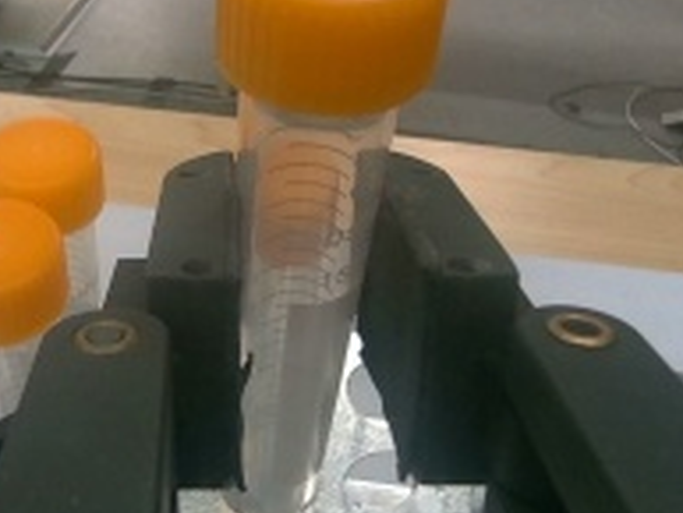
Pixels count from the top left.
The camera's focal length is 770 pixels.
From the look of it, the orange screw cap seen at (334, 12) is 6.0 centimeters from the camera.
Measured from the camera, point (546, 390) is 7.0 centimeters away.
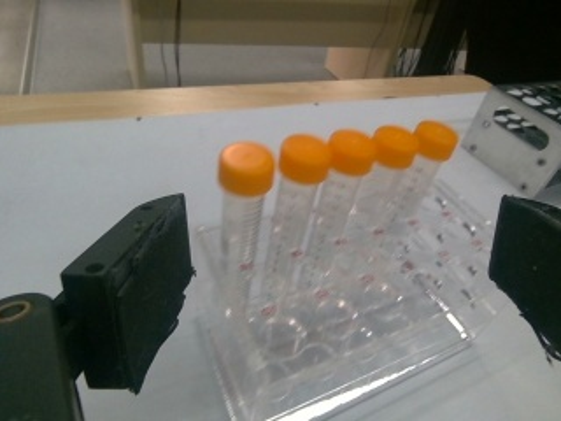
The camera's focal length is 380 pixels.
From the look of it, the tubes seen at (342, 202) are 17.0 centimeters from the camera.
Measured from the camera, point (277, 41) is 159.2 centimeters away.
